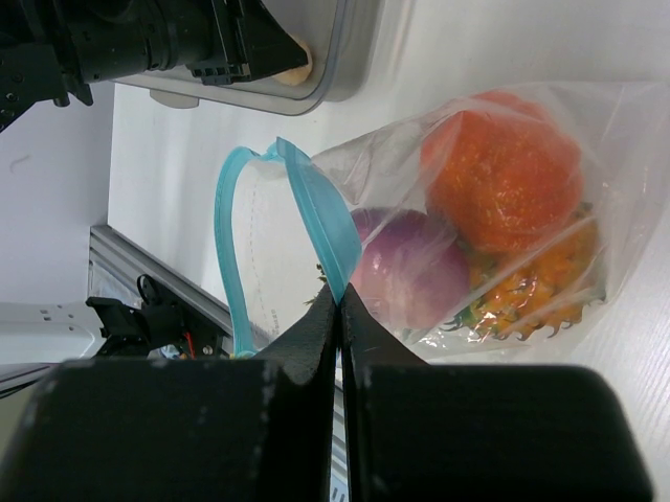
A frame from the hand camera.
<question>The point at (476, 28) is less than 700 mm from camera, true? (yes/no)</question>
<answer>yes</answer>
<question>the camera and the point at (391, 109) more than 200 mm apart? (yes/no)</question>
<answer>yes</answer>
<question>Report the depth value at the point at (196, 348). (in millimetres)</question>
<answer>It's about 609 mm away.</answer>
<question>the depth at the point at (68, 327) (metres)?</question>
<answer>Approximately 0.481 m.</answer>
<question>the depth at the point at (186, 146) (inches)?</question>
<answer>Close to 22.7 in.</answer>
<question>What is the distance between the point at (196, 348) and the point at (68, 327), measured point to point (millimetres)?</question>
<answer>Looks like 176 mm.</answer>
